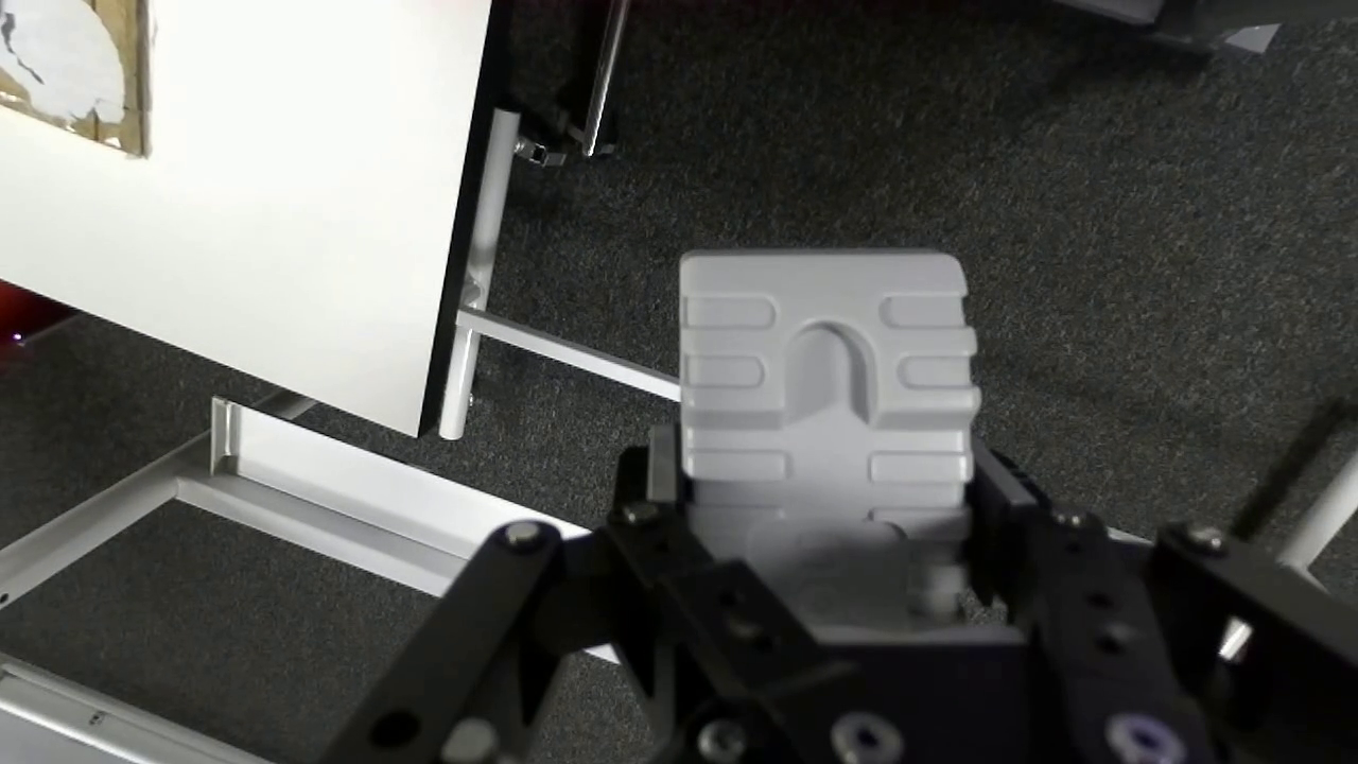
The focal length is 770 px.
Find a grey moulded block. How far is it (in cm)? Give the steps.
Location: (828, 337)
Edge pixels: (681, 442), (970, 442)
Apparent size = 970 − 681 = 289 px
Physical size ≈ 5.5 cm
Distance from the camera = focal length × physical size / apparent size = 770 × 5.5 / 289 = 14.7 cm
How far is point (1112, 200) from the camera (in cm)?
112.2
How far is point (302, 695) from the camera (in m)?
1.925
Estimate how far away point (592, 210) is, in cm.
130.4
